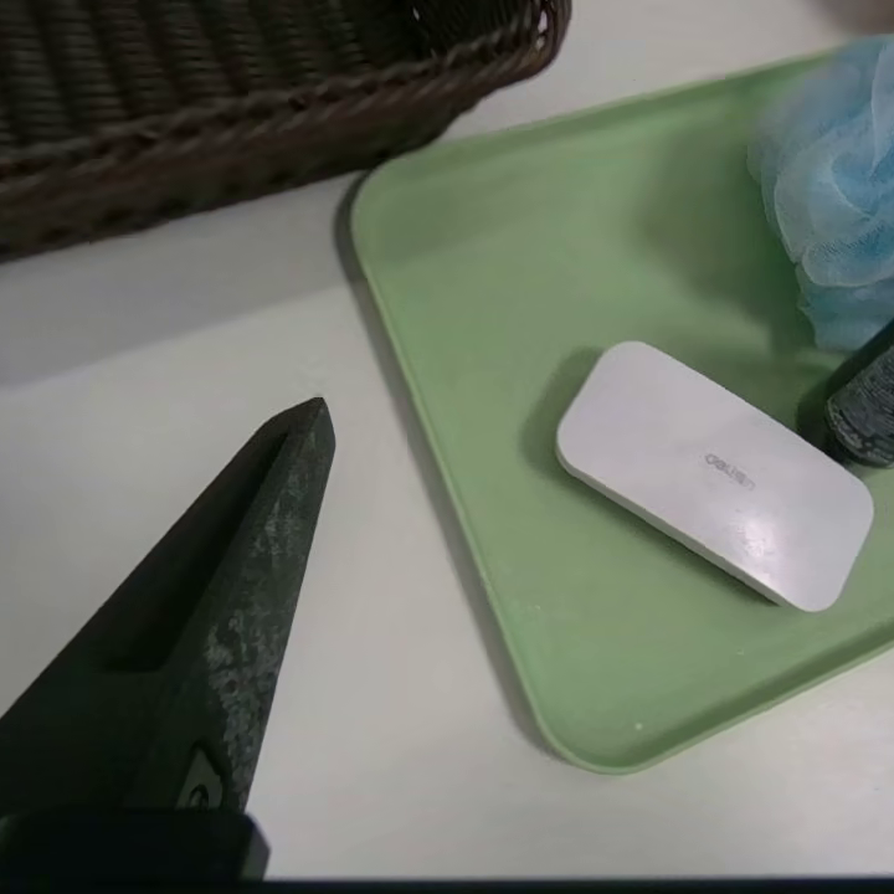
**Question:** What is the maximum extent of the white case at (715,471) in millimetres?
**Answer:** 129 mm

**Question:** The white case at (715,471): how wide in millimetres?
**Answer:** 63 mm

**Question:** Camera distance of the white case at (715,471) in millimetres?
**Answer:** 312 mm

